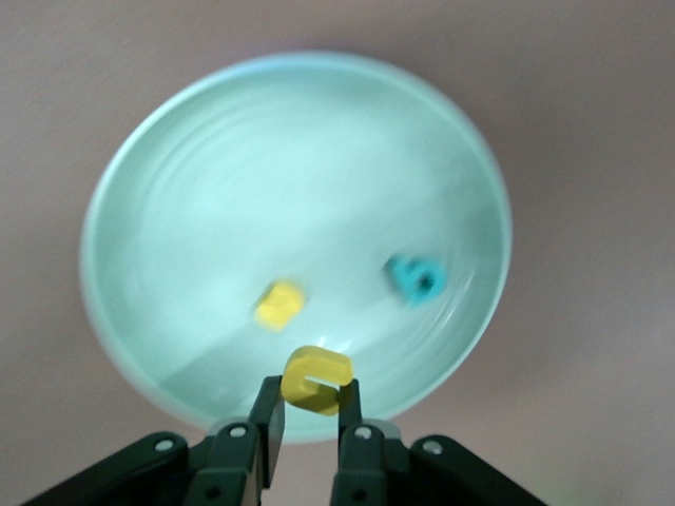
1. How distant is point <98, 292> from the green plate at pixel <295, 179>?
10.2 cm
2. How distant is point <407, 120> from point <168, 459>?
15.7 cm
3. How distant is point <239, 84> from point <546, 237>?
18.3 cm
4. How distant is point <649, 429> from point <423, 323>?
23.2 cm
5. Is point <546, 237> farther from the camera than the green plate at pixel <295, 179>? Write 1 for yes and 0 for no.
1
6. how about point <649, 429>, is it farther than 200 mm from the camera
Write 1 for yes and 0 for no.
1
